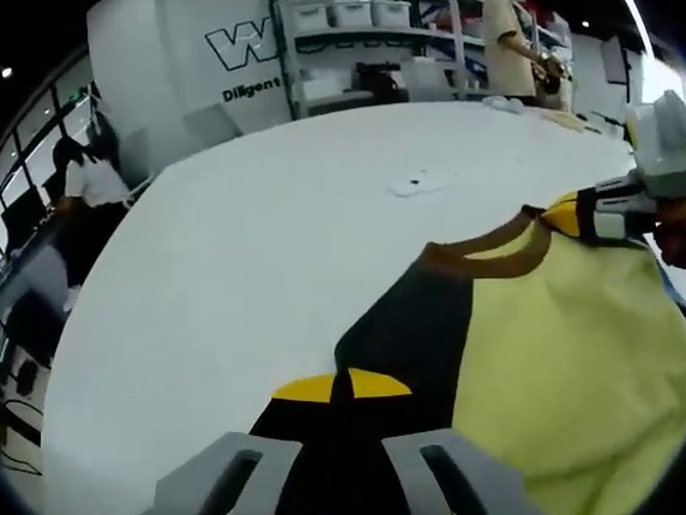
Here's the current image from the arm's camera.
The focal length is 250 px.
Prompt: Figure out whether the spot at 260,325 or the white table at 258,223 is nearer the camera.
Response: The spot at 260,325

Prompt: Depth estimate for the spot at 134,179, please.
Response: 121.6 cm

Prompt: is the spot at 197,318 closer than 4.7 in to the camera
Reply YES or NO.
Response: NO

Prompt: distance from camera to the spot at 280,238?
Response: 22.8 cm

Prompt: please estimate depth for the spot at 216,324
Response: 16.1 cm

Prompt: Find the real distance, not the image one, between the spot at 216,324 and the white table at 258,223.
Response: 12.4 cm

